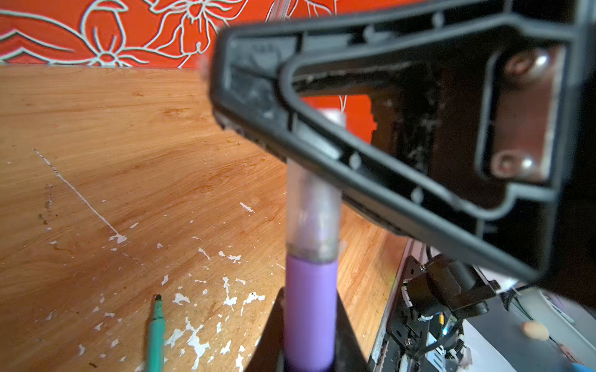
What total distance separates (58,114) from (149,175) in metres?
0.166

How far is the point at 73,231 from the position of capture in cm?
24.9

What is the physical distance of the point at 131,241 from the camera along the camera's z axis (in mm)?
269

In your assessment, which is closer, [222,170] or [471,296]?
[471,296]

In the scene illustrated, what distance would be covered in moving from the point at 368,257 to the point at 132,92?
58.5 cm

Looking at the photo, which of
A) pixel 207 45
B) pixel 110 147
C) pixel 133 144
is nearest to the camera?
pixel 110 147

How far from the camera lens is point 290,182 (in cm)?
5.8

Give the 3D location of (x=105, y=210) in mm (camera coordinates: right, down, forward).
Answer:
(-264, 39, 278)

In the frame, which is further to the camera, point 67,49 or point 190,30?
point 190,30

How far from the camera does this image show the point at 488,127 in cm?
5.2

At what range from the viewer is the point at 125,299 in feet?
0.764

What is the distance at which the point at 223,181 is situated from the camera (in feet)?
1.289

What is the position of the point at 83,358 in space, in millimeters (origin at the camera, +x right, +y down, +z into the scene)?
(-206, 157, 196)

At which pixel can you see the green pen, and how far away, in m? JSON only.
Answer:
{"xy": [155, 332], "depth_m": 0.218}

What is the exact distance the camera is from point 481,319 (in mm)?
470

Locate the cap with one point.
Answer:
(313, 209)

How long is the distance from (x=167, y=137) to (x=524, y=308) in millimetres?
969

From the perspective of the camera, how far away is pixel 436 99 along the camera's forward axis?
0.199 ft

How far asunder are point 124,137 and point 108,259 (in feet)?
0.668
